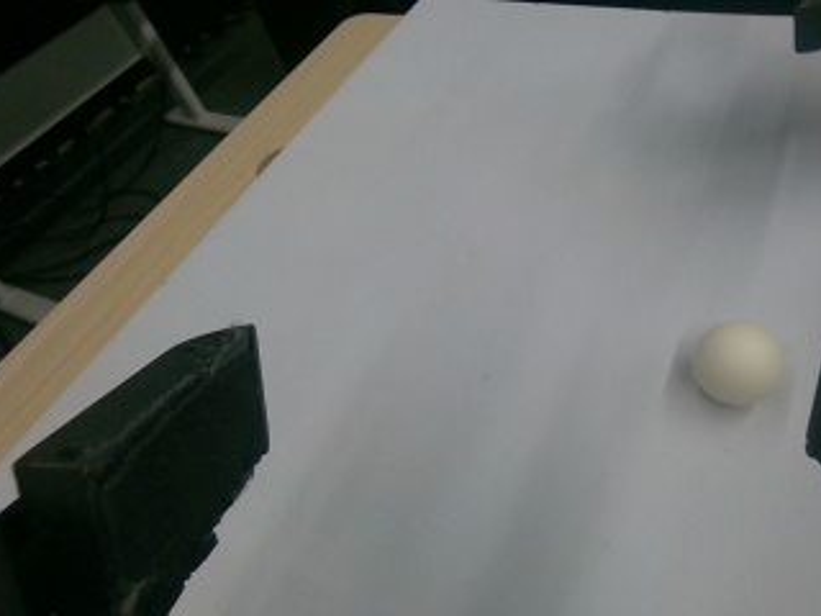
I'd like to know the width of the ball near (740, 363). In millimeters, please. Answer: 42 mm
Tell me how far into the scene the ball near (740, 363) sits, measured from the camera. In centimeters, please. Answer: 25.5 cm
